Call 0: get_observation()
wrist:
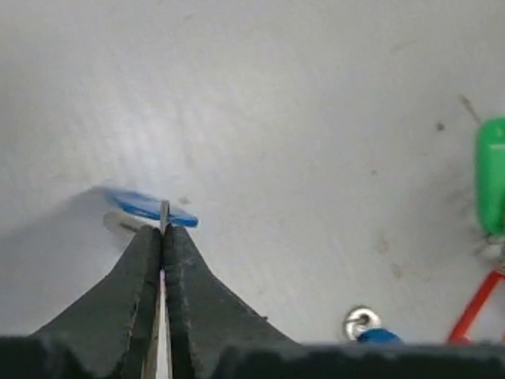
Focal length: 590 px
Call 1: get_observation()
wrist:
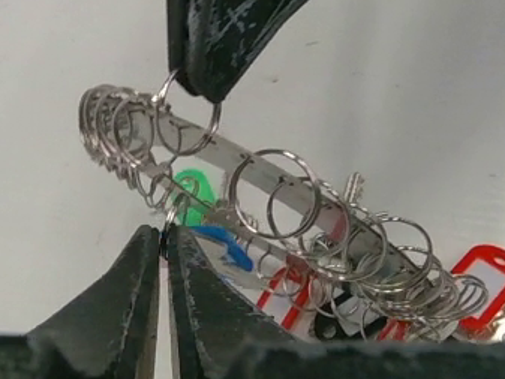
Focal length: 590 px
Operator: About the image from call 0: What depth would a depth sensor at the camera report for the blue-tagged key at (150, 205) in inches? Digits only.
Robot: 7.9
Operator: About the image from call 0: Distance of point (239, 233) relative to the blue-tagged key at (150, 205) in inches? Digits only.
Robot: 1.4
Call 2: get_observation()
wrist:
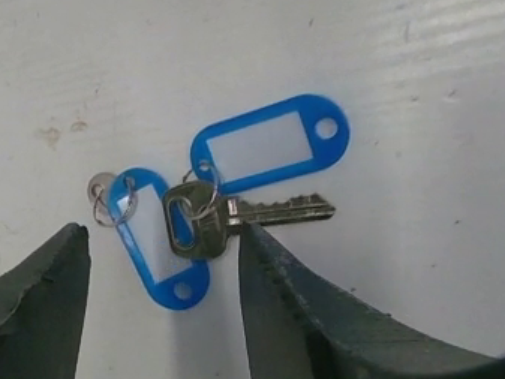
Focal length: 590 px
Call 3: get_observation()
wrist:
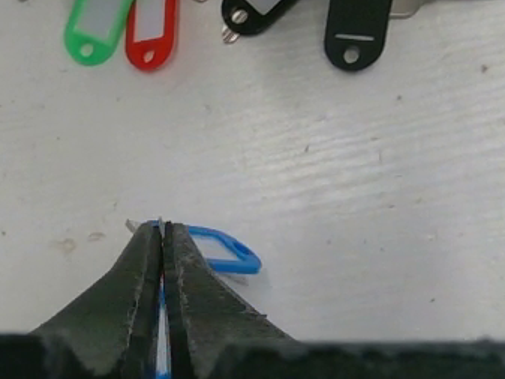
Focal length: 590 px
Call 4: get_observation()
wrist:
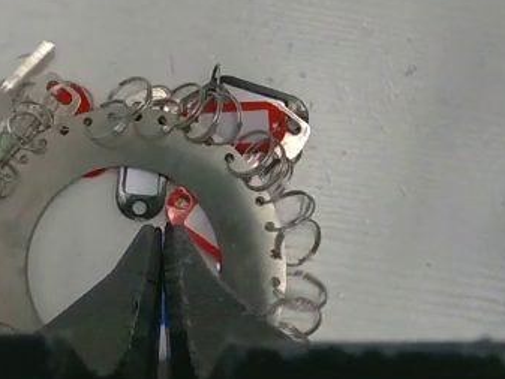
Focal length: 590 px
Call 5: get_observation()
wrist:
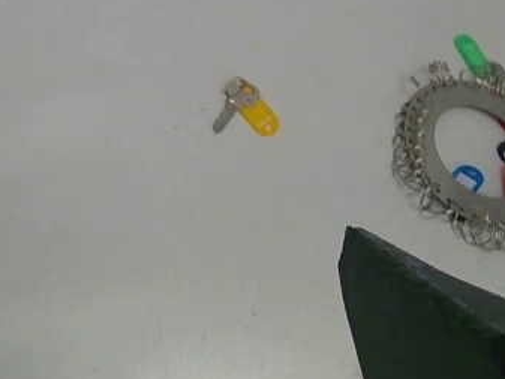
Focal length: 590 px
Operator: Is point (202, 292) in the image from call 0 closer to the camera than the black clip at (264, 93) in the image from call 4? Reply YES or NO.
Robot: YES
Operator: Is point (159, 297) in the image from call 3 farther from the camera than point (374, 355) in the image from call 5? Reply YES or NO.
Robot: NO
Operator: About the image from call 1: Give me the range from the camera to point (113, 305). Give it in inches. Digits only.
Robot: 3.6
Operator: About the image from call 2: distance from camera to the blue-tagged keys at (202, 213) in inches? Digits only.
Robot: 7.1
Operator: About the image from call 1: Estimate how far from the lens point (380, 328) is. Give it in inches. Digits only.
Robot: 10.0
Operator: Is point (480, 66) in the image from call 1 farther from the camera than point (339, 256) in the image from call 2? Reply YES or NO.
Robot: YES
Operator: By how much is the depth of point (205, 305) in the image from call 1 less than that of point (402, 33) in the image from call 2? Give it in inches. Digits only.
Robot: 2.6
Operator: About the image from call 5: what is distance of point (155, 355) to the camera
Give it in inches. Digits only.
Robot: 14.6
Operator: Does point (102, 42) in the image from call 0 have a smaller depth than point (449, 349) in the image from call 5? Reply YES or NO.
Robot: NO
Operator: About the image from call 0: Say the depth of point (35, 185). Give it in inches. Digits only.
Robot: 7.3
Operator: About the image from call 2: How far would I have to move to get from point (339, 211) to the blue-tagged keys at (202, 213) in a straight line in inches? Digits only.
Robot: 1.6
